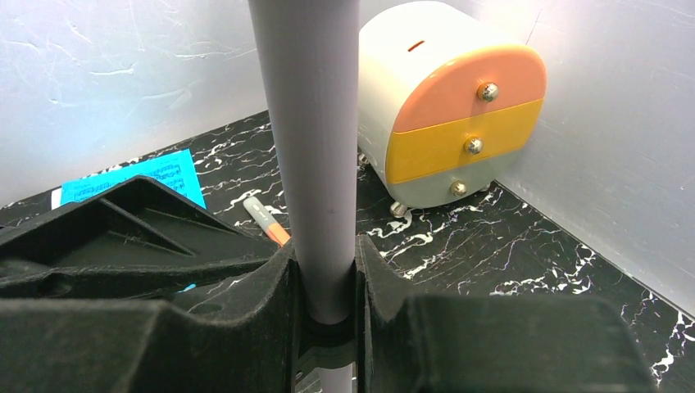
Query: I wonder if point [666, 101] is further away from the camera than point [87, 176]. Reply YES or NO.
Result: NO
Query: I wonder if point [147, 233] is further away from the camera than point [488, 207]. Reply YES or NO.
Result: NO
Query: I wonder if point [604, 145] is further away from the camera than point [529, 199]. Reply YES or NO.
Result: NO
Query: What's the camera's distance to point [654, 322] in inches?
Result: 16.9
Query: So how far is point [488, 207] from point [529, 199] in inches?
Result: 2.9
